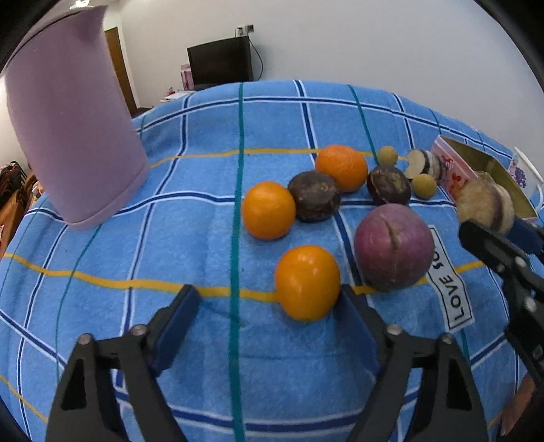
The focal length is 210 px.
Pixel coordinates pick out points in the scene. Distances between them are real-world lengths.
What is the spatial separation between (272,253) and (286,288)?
0.135ft

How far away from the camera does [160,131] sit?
238 millimetres

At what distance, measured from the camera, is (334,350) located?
0.096m

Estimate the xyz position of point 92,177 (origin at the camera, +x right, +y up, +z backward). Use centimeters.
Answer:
(-16.4, 5.3, -14.1)

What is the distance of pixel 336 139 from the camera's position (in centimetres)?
21.7

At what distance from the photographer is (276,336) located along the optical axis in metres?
0.103

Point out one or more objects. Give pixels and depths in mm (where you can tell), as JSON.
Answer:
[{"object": "small orange", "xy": [307, 282], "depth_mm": 96}, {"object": "tall pink kettle", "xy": [71, 132]}, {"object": "blue checked cloth", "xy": [190, 210], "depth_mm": 155}, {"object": "round purple fruit", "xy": [393, 246], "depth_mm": 90}]

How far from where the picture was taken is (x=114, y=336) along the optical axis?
98 millimetres

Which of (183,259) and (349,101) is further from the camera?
(349,101)

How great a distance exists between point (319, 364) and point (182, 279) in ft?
0.309

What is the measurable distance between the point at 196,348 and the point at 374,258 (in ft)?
0.349

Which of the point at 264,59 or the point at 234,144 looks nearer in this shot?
the point at 234,144

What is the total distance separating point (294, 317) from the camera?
3.86 inches

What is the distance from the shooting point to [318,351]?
0.096 meters

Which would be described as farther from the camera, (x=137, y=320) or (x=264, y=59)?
(x=264, y=59)

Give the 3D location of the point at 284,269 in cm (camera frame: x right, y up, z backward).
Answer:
(0.9, -1.8, -10.2)

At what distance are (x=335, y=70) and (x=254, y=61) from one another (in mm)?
665

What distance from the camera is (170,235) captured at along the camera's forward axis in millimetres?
140
